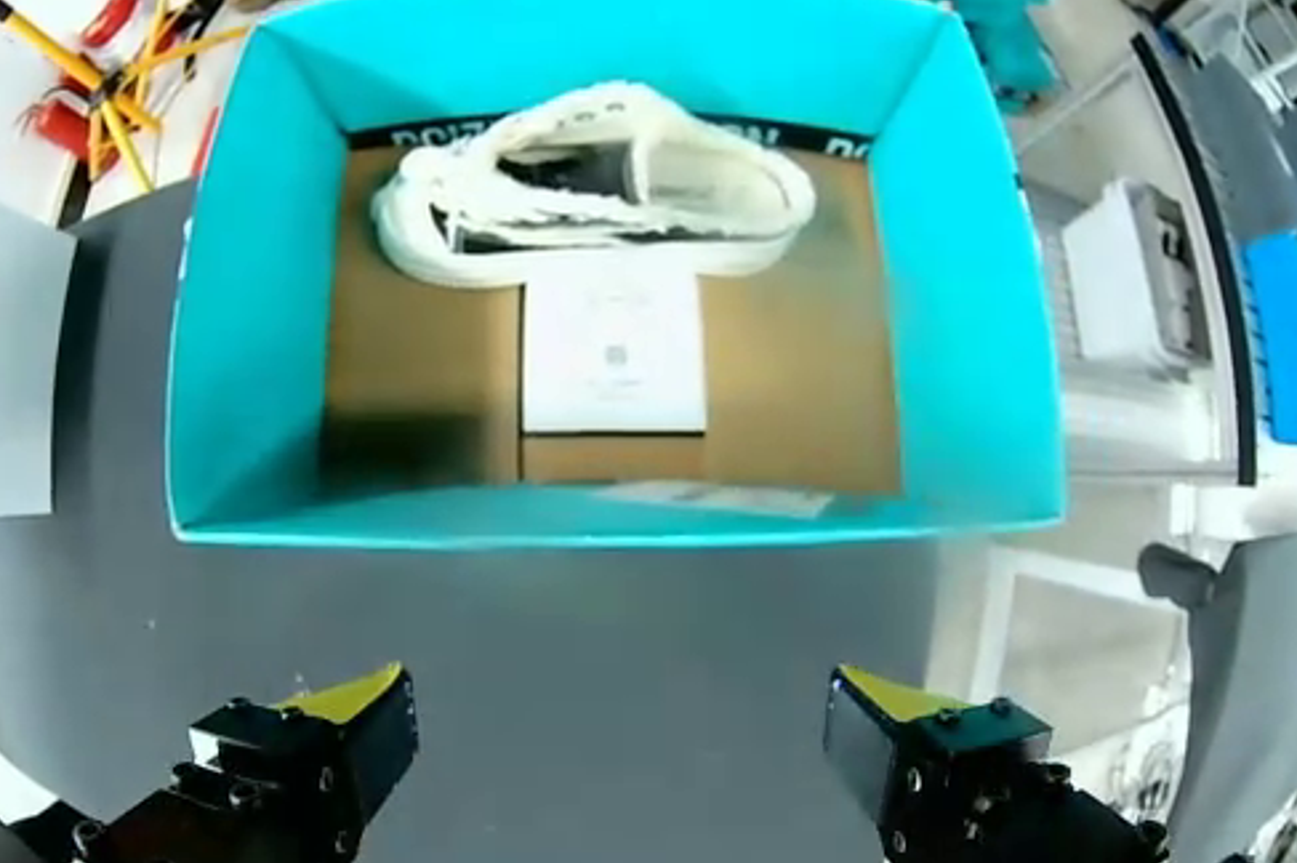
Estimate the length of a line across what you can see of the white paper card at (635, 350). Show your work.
Real size ≈ 11.1 cm
Opposite edges: (525, 352), (700, 349)
Apparent size = √((700 - 525)² + (352 - 349)²) = 175 px
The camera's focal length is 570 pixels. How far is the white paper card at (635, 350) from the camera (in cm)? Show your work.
Distance = focal length · real size / apparent size = 570 · 11.1 / 175 = 36.2 cm
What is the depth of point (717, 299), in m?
0.347
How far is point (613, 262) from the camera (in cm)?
34.3
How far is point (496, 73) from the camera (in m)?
0.271
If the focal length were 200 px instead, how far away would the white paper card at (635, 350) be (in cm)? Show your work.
Distance = focal length · real size / apparent size = 200 · 11.1 / 175 = 12.7 cm
